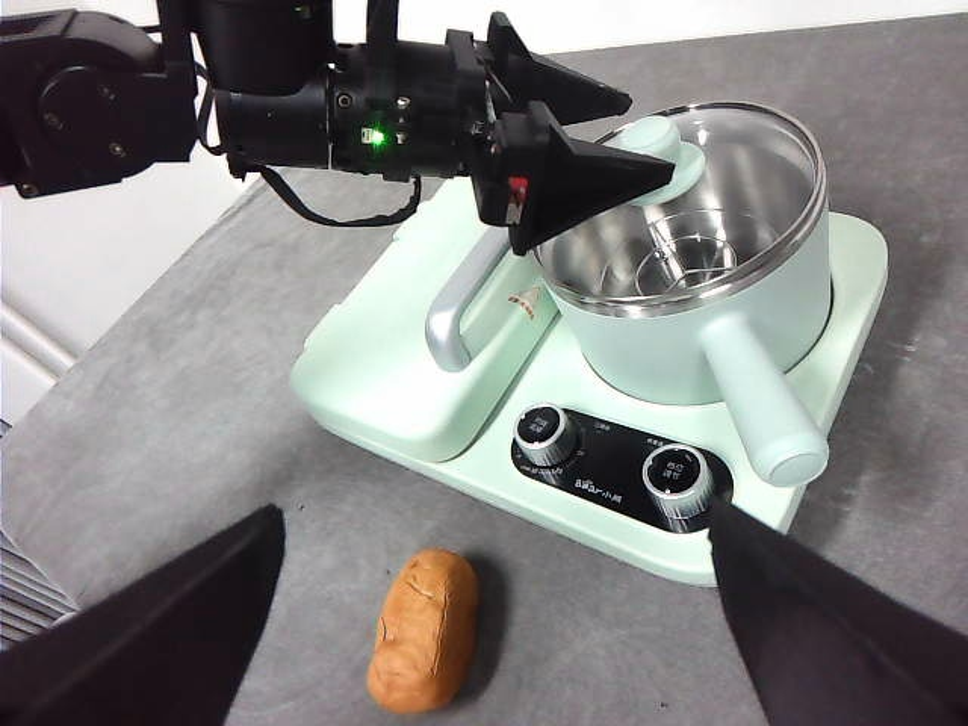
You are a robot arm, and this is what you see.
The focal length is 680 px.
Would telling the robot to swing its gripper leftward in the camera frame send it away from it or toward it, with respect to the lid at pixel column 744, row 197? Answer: away from it
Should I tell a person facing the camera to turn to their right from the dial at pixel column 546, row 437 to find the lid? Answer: no
